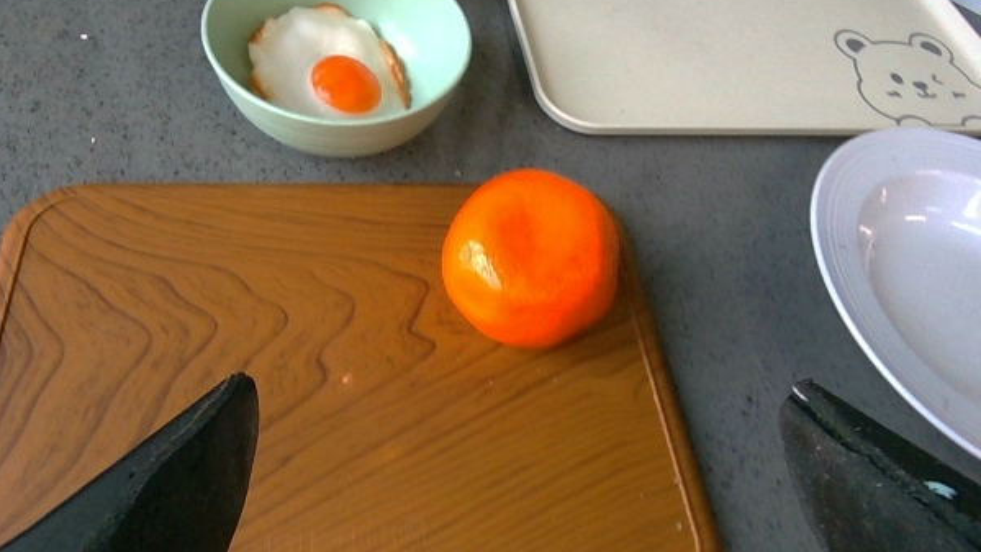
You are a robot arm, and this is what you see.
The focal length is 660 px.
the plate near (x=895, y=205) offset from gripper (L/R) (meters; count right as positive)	+0.243
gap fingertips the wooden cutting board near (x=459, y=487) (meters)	0.167
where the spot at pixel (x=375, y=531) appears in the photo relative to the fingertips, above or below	below
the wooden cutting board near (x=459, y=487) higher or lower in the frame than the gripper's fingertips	lower
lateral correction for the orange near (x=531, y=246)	right
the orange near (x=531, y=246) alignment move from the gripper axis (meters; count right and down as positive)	[+0.020, +0.052]
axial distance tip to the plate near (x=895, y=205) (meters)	0.258
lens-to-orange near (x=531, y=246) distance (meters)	0.251
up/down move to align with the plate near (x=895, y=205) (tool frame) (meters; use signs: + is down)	+0.089
